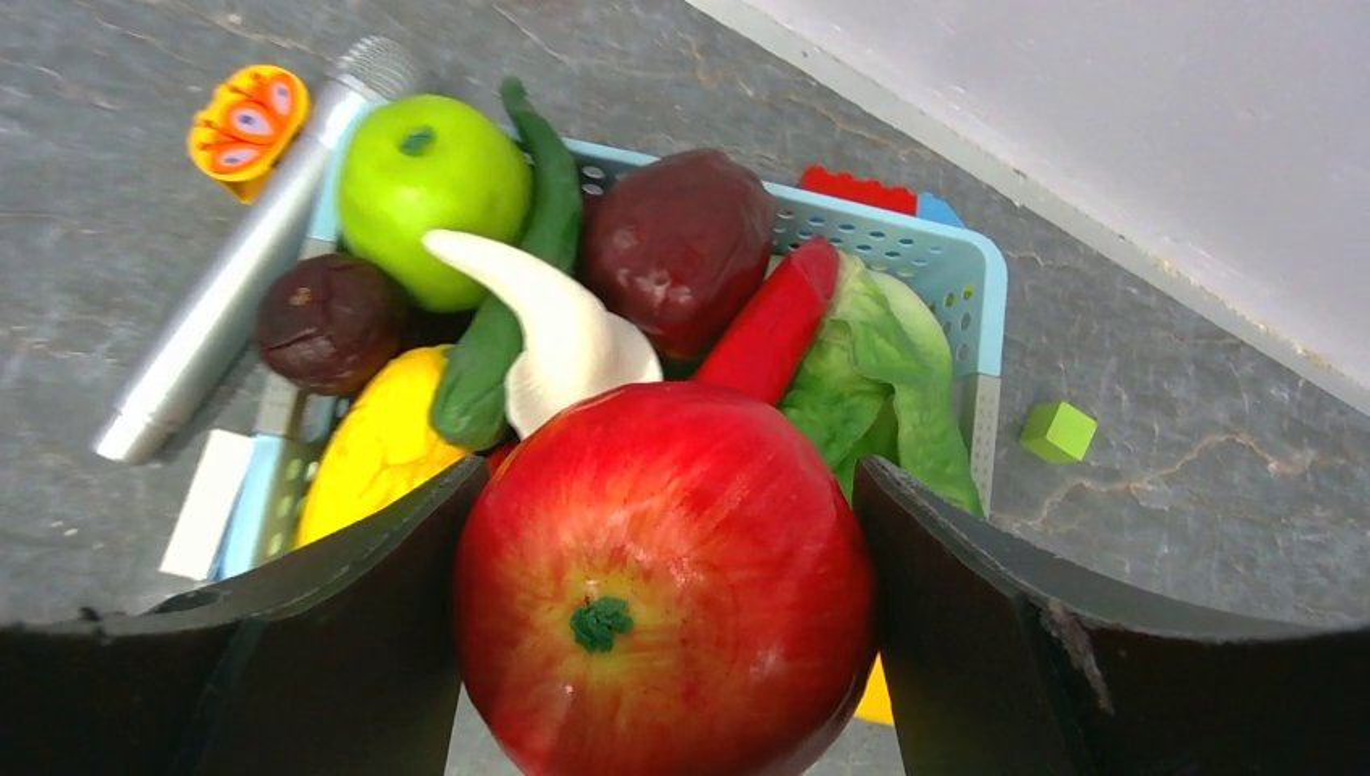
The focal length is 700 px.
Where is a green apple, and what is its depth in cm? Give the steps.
Pixel: (435, 173)
Edge pixels: (346, 151), (510, 242)
Size in pixels = sqrt((510 - 346)**2 + (242 - 151)**2) = 188 px
Physical size ~ 6.8 cm
Distance = focal length * physical size / size in pixels = 700 * 6.8 / 188 = 25.3 cm
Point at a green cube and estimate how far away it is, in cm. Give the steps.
Pixel: (1059, 432)
Edge pixels: (1046, 459), (1070, 406)
Size in pixels = sqrt((1070 - 1046)**2 + (459 - 406)**2) = 58 px
Physical size ~ 3.2 cm
Distance = focal length * physical size / size in pixels = 700 * 3.2 / 58 = 38.6 cm
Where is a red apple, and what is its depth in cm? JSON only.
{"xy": [663, 598], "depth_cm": 9.5}
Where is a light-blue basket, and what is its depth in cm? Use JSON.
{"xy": [939, 257], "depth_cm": 33.5}
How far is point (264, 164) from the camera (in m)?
0.331
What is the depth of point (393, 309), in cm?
25.0
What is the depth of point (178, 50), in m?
0.364
